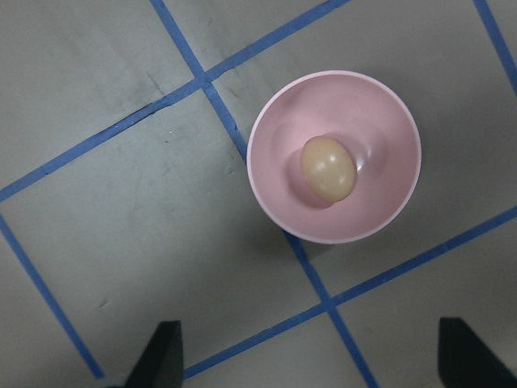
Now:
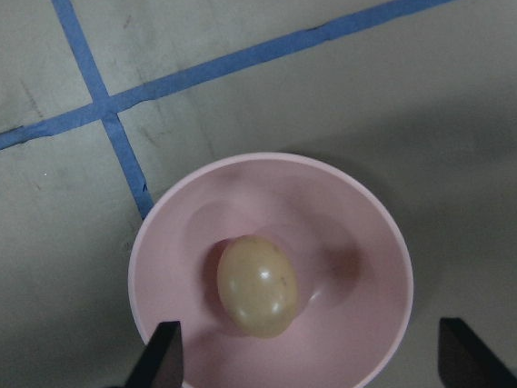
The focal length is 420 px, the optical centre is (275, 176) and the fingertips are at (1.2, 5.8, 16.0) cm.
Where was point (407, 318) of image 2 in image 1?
[418, 170]
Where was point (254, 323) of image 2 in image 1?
[331, 191]
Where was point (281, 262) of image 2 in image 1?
[341, 150]
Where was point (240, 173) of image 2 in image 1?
[299, 95]
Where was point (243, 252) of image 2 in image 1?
[317, 144]
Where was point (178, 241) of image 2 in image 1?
[268, 153]
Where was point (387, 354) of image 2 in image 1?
[408, 195]
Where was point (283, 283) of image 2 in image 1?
[345, 164]
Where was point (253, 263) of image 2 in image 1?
[326, 151]
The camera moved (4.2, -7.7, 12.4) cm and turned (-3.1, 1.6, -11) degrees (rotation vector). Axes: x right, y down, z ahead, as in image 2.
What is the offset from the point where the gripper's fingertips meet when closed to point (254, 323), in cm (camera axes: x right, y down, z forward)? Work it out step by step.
In image 1: (331, 191)
Lens distortion: small
Without the rotation = (331, 191) rotated by (3.1, -1.6, 11) degrees = (317, 178)
Parallax in y = 178 - 323 = -145 px
Pixels from centre = 178 - 176 = 2 px
Depth = (focal length * move down - pixels from centre * move ahead) / parallax = (420 * (-7.7) - 2 * 12.4) / (-145) = (-3234 - 24.8) / (-145) = -3258.8 / (-145) = 22.5 cm
Right of the camera = (x - centre x) * depth / focal length = (254 - 275) * 22.5 / 420 = -1.1 cm
Down from the camera = (y - centre y) * depth / focal length = (323 - 176) * 22.5 / 420 = 7.9 cm
From the fingertips = (right, down, depth) - fingertips = (-1.1, 7.9, 22.5) - (1.2, 5.8, 16.0) = (-2.3, 2.1, 6.5) cm
Between the fingers? no
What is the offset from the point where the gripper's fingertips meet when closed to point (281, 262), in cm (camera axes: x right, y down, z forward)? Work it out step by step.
In image 1: (341, 150)
Lens distortion: small
Without the rotation = (341, 150) rotated by (3.1, -1.6, 11) degrees = (335, 139)
Parallax in y = 139 - 262 = -123 px
Pixels from centre = 139 - 176 = -37 px
Depth = (focal length * move down - pixels from centre * move ahead) / parallax = (420 * (-7.7) - (-37) * 12.4) / (-123) = (-3234 - (-458.8)) / (-123) = -2775.2 / (-123) = 22.6 cm
Right of the camera = (x - centre x) * depth / focal length = (281 - 275) * 22.6 / 420 = 0.3 cm
Down from the camera = (y - centre y) * depth / focal length = (262 - 176) * 22.6 / 420 = 4.6 cm
From the fingertips = (right, down, depth) - fingertips = (0.3, 4.6, 22.6) - (1.2, 5.8, 16.0) = (-0.9, -1.2, 6.6) cm
Between the fingers? no
